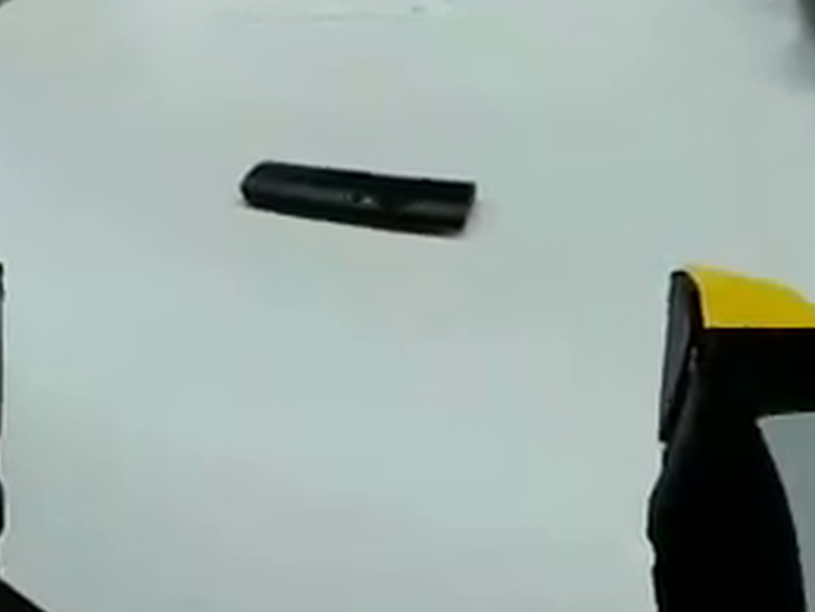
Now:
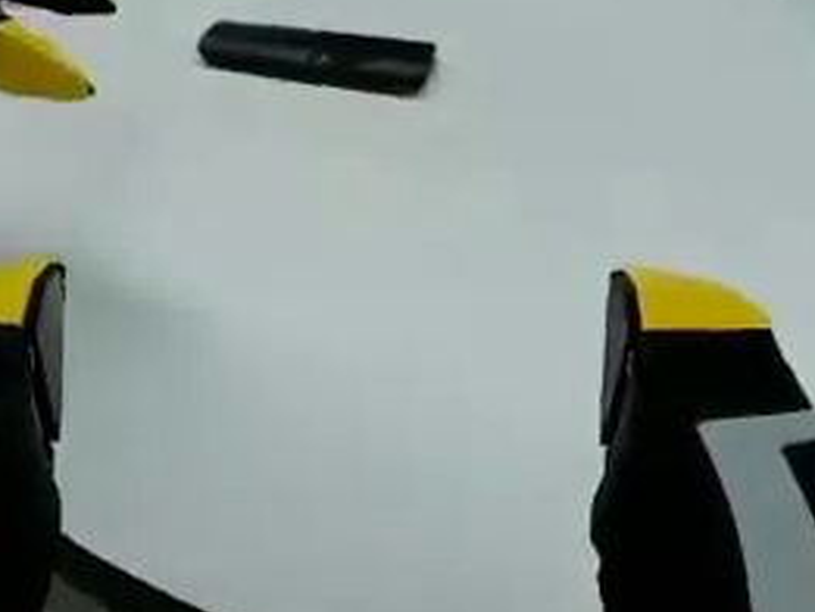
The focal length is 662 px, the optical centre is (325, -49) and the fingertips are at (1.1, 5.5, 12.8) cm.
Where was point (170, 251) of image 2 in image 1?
[213, 392]
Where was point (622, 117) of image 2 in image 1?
[658, 241]
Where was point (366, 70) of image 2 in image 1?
[408, 211]
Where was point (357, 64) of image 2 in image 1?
[399, 205]
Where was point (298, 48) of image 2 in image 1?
[340, 189]
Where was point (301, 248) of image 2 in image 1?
[348, 388]
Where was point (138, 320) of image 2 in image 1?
[180, 457]
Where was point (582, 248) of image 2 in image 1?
[622, 372]
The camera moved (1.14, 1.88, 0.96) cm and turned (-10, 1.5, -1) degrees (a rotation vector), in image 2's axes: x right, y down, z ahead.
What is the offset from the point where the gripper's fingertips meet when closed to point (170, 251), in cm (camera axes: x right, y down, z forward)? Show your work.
Match in image 1: (213, 392)
Lens distortion: too large to triangulate
Depth ≈ 28.6 cm
Right of the camera ≈ -7.4 cm
Down from the camera ≈ 14.3 cm
From the fingertips = (right, down, depth) - fingertips = (-7.4, 14.3, 28.6) - (1.1, 5.5, 12.8) = (-8.5, 8.8, 15.8) cm
Between the fingers? no
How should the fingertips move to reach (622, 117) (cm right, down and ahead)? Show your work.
Match in image 1: (658, 241)
Lens distortion: too large to triangulate
Depth ≈ 31.5 cm
Right of the camera ≈ 15.6 cm
Down from the camera ≈ 8.7 cm
From the fingertips = (right, down, depth) - fingertips = (15.6, 8.7, 31.5) - (1.1, 5.5, 12.8) = (14.5, 3.2, 18.7) cm
Between the fingers? no
